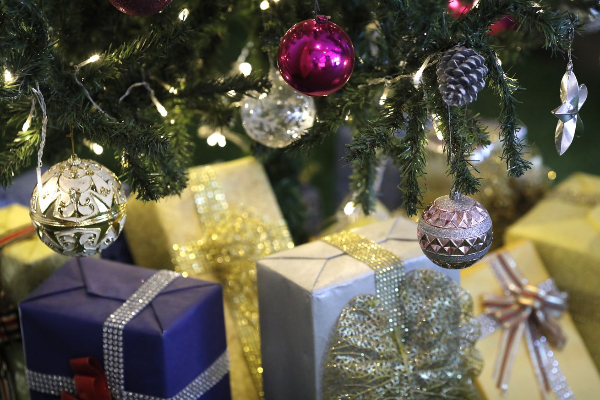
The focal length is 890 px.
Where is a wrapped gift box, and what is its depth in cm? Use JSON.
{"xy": [185, 216], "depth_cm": 86.6}
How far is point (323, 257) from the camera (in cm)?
72.4
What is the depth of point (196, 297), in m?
0.717
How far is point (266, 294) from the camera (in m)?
0.725
